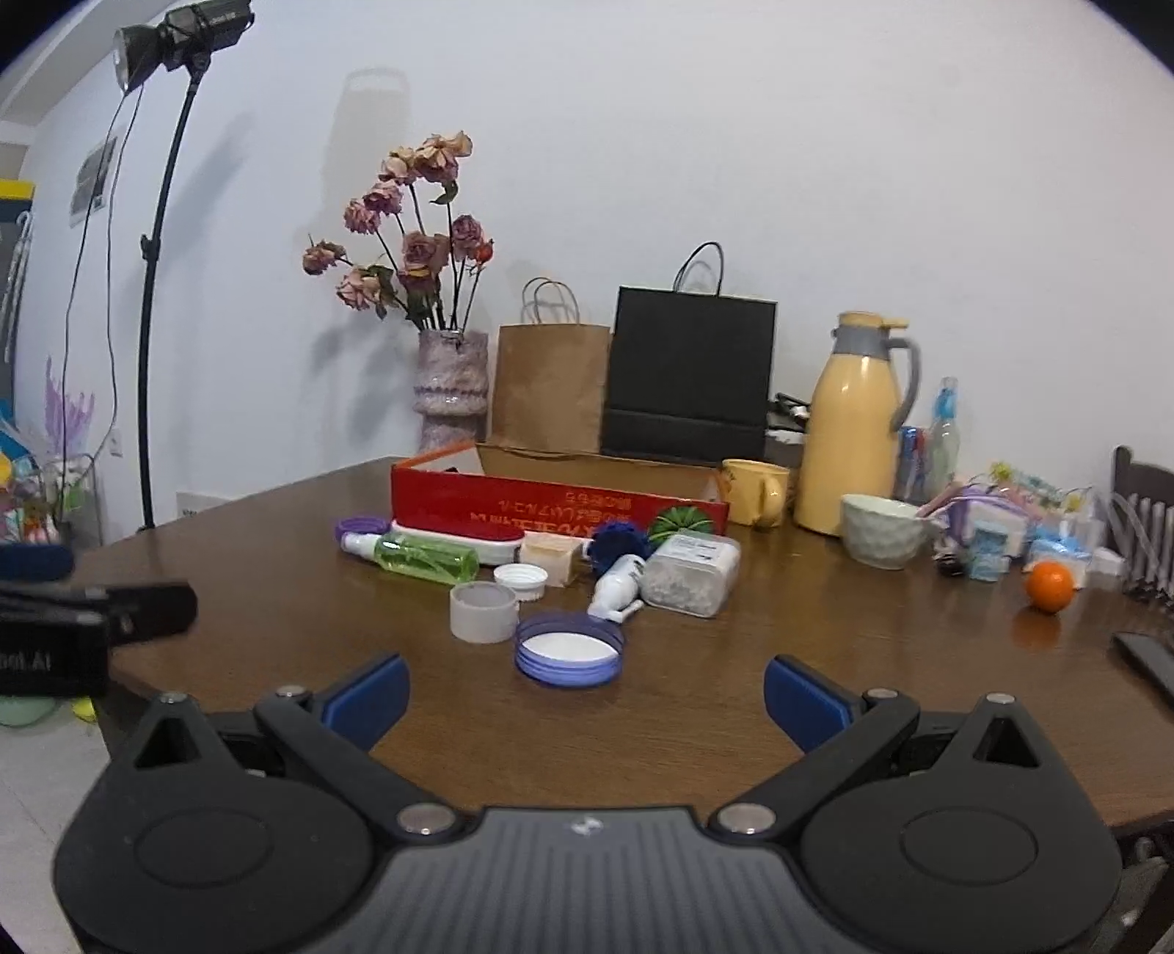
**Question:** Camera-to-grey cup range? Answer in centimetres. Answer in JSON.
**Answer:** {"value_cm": 33.2}

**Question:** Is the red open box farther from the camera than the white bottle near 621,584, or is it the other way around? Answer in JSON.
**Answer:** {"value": "red open box"}

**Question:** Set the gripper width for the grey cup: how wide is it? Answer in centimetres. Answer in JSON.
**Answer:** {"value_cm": 4.4}

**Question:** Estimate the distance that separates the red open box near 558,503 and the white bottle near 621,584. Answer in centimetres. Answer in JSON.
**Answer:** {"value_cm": 13.0}

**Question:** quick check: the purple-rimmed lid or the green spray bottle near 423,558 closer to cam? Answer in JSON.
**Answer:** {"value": "purple-rimmed lid"}

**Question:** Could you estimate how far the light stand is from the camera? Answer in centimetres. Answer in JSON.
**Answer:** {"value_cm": 70.7}

